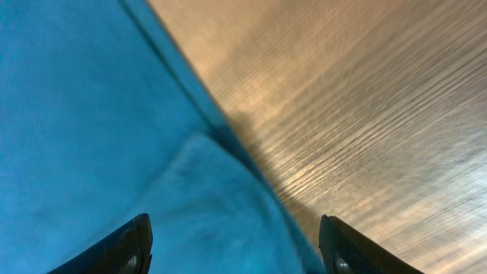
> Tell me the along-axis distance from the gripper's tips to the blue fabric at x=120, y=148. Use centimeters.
9.5
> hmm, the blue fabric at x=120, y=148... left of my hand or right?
left
